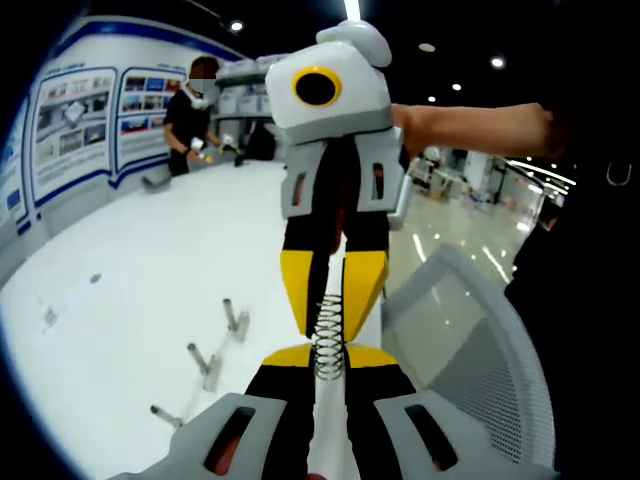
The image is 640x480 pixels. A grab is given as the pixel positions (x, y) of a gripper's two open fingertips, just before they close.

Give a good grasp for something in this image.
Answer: [[184, 365], [215, 357]]

